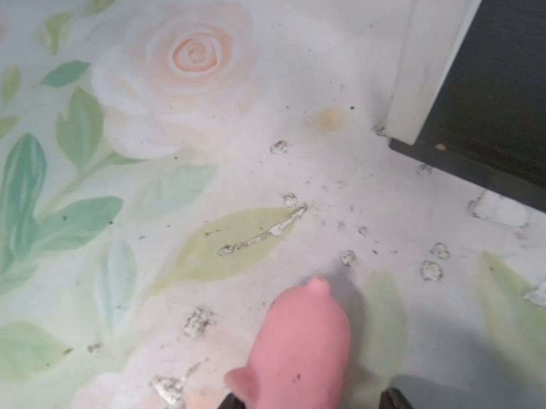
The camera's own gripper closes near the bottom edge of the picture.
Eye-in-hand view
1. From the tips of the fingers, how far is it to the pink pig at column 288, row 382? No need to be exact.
~2 cm
